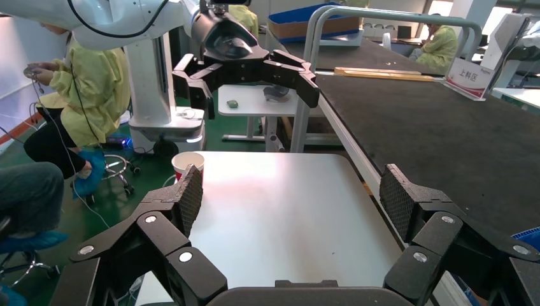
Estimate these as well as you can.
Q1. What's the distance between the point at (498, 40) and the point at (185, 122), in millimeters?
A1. approximately 3593 millimeters

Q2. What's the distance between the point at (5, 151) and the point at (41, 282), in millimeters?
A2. approximately 1589 millimeters

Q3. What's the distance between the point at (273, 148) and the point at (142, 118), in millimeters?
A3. approximately 1237 millimeters

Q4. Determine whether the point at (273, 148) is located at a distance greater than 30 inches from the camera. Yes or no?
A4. yes

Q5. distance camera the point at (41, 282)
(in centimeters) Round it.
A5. approximately 135 centimeters

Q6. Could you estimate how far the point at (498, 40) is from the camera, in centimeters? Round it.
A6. approximately 316 centimeters

